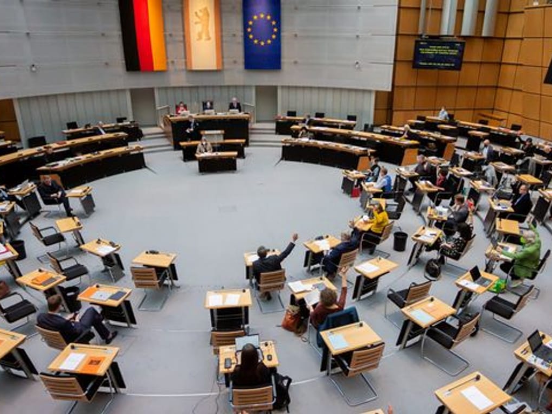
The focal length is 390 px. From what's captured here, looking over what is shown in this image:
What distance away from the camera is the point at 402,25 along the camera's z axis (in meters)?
19.1

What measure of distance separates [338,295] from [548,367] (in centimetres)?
342

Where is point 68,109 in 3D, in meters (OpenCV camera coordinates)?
(-10.20, -4.80, 18.42)

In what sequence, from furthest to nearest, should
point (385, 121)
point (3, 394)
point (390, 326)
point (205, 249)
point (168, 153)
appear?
point (385, 121) > point (168, 153) > point (205, 249) > point (390, 326) > point (3, 394)

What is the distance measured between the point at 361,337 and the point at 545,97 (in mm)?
17396

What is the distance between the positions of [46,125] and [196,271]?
13991 mm

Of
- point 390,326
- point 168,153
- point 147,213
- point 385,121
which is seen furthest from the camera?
point 385,121

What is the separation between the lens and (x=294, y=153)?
55.3 feet

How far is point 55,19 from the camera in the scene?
16.4 meters

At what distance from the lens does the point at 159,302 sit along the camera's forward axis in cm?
739

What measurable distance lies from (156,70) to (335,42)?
30.4ft

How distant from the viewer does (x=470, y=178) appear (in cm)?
1409

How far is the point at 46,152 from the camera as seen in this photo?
45.7 feet

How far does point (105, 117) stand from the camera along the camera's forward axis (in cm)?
2000

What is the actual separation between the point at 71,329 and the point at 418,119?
1901 centimetres

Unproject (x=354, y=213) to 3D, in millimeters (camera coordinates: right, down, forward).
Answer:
(2265, 197, 11665)

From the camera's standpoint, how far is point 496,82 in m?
21.0

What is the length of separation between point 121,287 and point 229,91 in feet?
55.7

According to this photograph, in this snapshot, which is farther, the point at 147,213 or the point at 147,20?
the point at 147,20

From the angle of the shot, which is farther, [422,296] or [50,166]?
[50,166]

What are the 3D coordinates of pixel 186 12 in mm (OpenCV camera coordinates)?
(-4576, -9892, 19548)

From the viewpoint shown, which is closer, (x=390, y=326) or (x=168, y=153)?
(x=390, y=326)

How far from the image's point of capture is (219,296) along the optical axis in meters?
6.38
